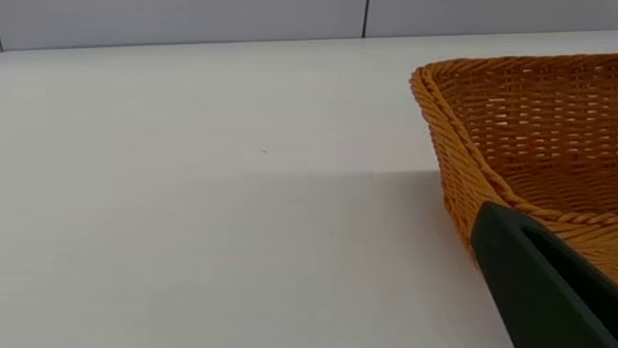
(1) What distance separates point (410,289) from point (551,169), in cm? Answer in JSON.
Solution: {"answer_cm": 17.0}
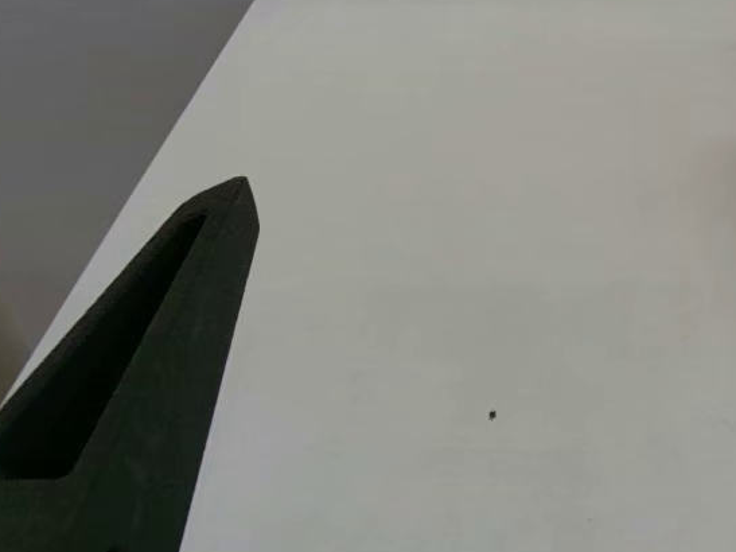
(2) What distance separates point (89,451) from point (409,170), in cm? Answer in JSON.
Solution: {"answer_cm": 43.1}
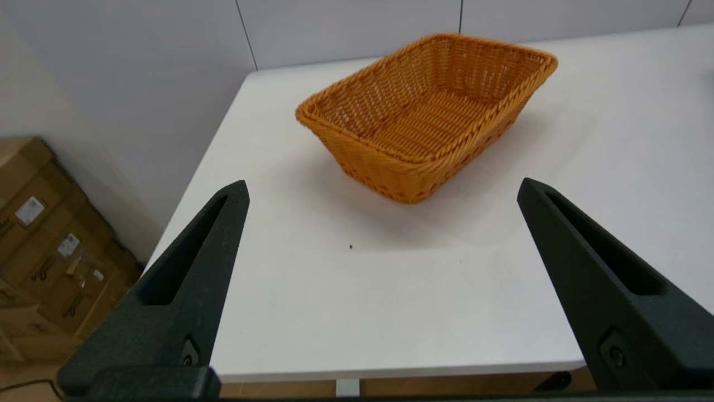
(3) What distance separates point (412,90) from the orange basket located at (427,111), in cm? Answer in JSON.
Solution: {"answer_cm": 3.9}
